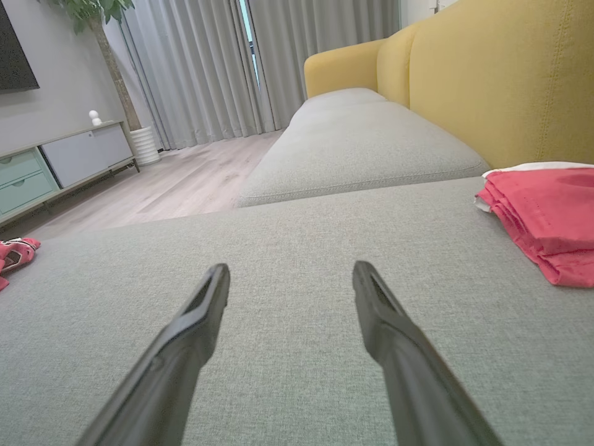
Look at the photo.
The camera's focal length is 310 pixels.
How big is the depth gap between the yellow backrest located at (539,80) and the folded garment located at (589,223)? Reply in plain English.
0.289 m more distance.
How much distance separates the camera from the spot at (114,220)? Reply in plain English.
It's 1.831 m away.
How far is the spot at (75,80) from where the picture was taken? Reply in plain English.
Maybe 2.864 m.
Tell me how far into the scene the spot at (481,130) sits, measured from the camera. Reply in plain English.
The camera is 0.722 m from the spot at (481,130).
